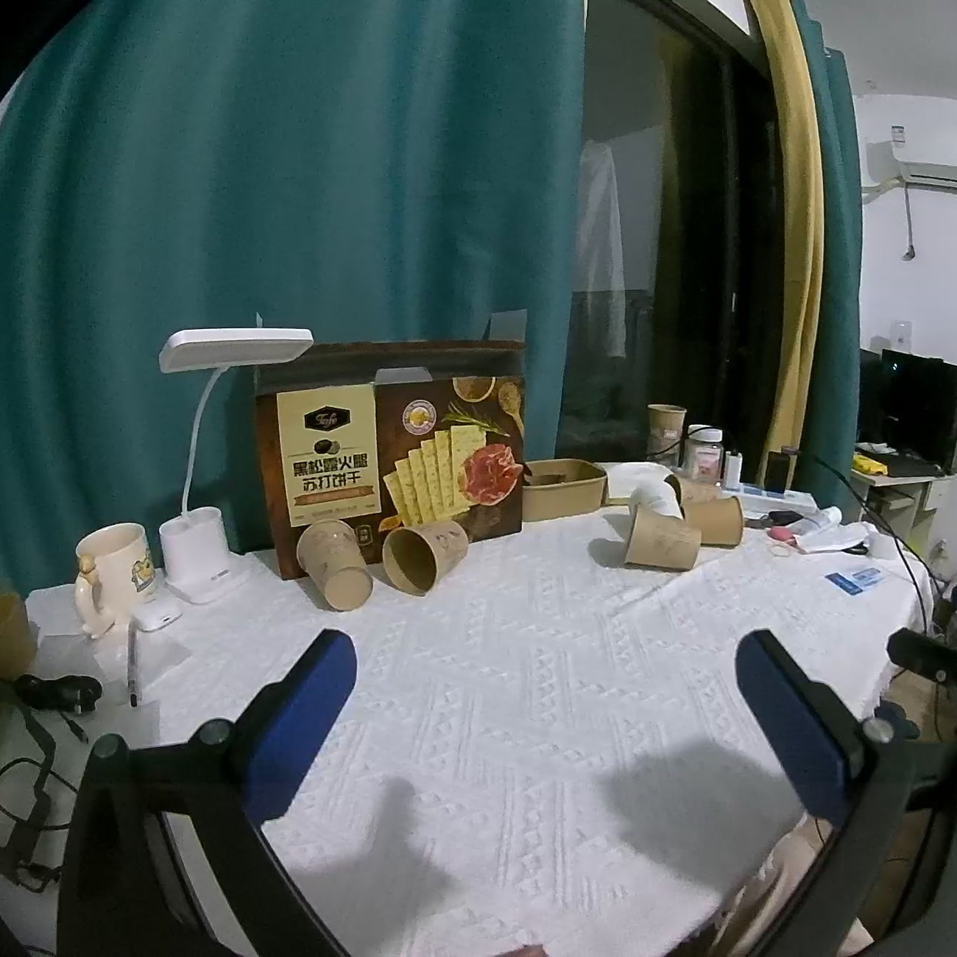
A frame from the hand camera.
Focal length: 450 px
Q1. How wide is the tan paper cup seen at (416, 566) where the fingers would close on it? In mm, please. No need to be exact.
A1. 97 mm

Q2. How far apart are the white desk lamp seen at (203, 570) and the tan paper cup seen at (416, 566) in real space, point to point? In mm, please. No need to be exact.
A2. 268 mm

